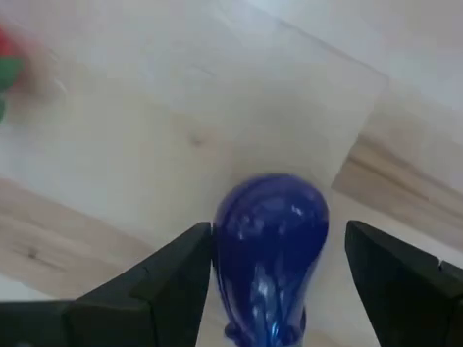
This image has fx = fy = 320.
Looking through the camera, the glossy purple eggplant at (271,224) is about 9.9cm away.
In the plane at right angles to the fingers, the tool must move to align with the glossy purple eggplant at (271,224) by 0.4cm left and 0.7cm up.
